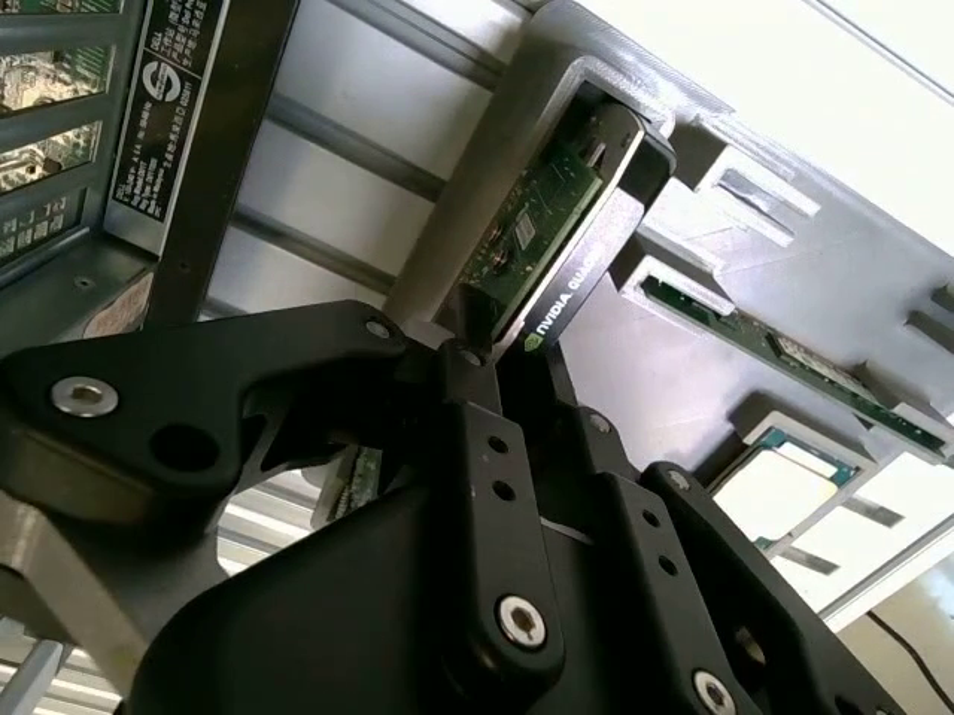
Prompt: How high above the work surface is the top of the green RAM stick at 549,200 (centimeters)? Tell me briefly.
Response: It reaches 7.2cm.

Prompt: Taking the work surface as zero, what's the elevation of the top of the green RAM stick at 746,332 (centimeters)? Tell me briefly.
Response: Its top is 2.5cm up.

